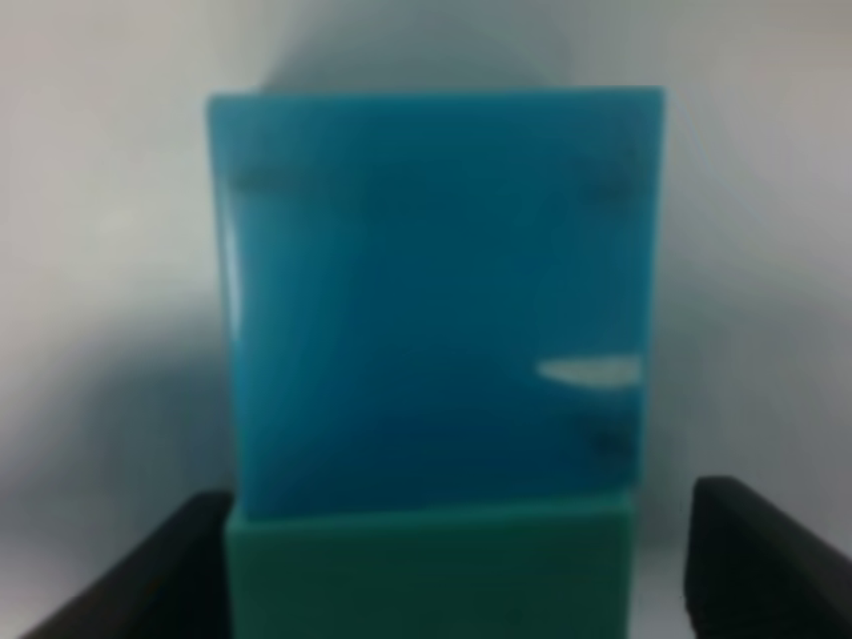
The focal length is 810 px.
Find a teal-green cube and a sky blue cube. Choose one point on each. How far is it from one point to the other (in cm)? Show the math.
Teal-green cube: at (426, 573), depth ≈ 8.6 cm
Sky blue cube: at (433, 300), depth ≈ 8.0 cm
Gap across the image ≈ 2.9 cm
Depth gap = 8.6 - 8.0 = 0.6 cm
Total distance = sqrt(gap across the image^2 + depth gap^2) = sqrt(2.9^2 + 0.6^2) = 3.0 cm
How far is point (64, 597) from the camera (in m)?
0.122
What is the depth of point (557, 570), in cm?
8.8
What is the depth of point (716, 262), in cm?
11.5
